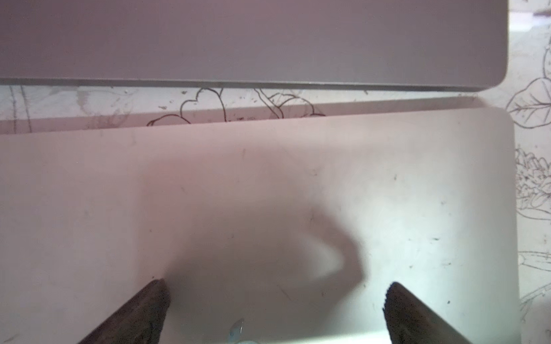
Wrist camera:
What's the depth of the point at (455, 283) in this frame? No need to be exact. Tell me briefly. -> From the lens, the point at (455, 283) is about 0.11 m away.
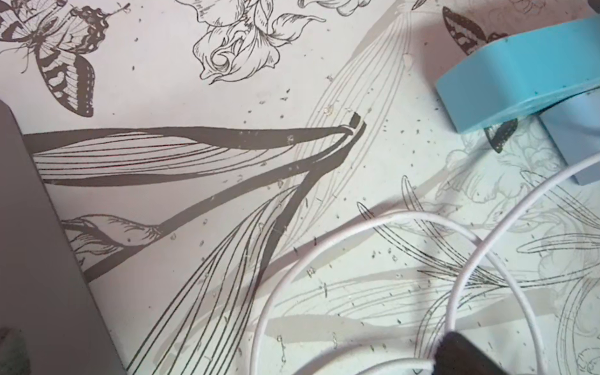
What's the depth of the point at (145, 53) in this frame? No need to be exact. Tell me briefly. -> From the lens, the point at (145, 53) is about 0.21 m away.
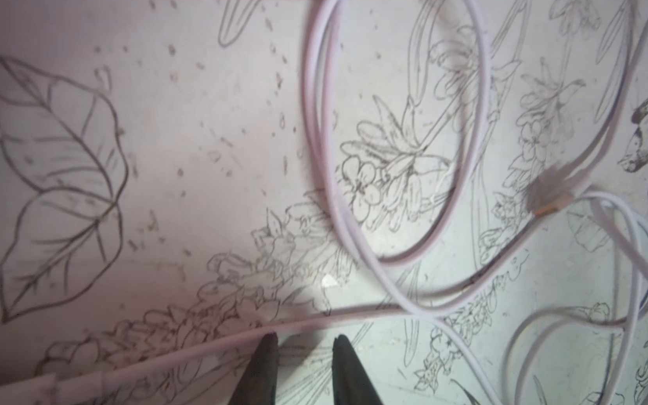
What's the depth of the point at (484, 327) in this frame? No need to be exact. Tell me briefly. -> From the lens, the point at (484, 327) is about 0.14 m away.
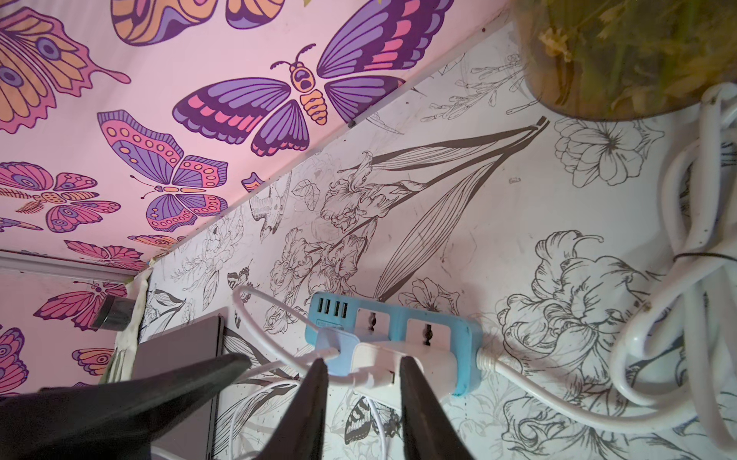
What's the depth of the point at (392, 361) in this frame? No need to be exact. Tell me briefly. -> From the lens, the point at (392, 361) is about 0.14 m away.
